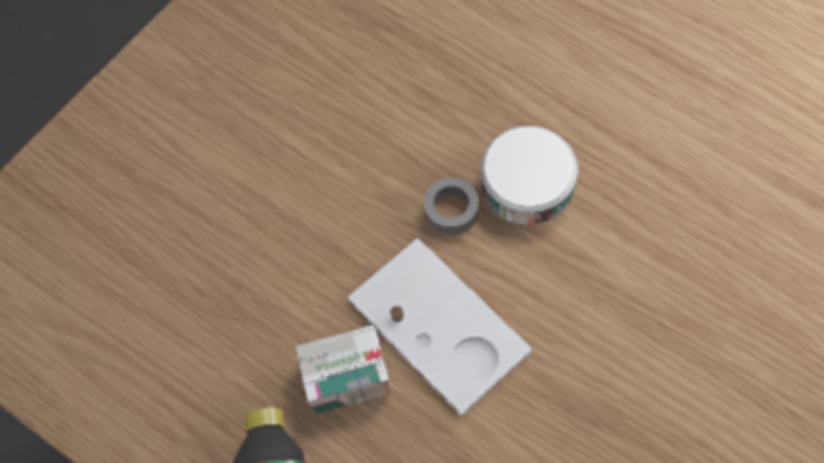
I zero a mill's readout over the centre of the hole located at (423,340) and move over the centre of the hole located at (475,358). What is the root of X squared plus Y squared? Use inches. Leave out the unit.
2
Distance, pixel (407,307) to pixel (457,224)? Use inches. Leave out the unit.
3
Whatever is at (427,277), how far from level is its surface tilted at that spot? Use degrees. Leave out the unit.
0
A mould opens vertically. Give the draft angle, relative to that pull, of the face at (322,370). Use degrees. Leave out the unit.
90
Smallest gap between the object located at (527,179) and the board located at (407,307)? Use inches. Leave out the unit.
3
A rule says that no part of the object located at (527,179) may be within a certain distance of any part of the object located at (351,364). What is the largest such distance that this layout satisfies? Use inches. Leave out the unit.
6
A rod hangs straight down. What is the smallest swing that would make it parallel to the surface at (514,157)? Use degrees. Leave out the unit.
90
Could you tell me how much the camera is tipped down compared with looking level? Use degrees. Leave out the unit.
64
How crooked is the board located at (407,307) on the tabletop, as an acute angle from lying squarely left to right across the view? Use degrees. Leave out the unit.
48
